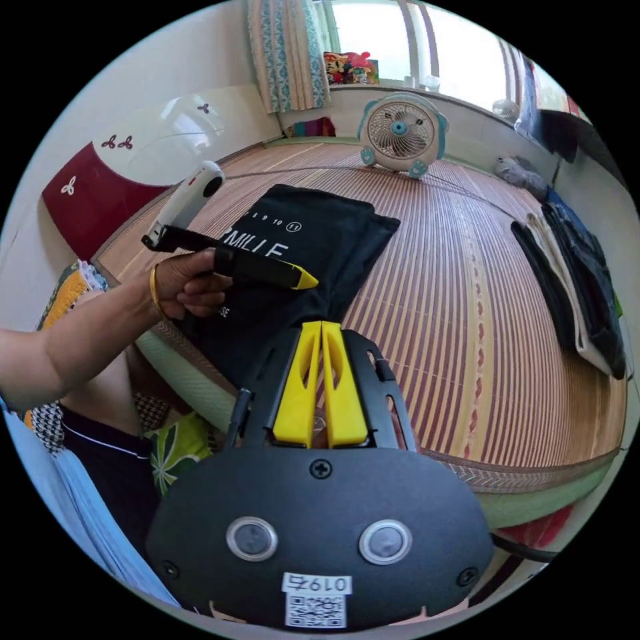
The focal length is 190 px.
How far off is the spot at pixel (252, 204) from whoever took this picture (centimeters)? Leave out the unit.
46.6
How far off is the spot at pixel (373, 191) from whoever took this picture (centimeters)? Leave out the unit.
44.8
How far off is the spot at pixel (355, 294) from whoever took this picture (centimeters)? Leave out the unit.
26.9
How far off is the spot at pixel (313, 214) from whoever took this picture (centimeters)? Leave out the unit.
35.7
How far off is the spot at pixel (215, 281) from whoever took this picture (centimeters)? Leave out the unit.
20.1
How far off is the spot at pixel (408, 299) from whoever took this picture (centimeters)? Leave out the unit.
25.7
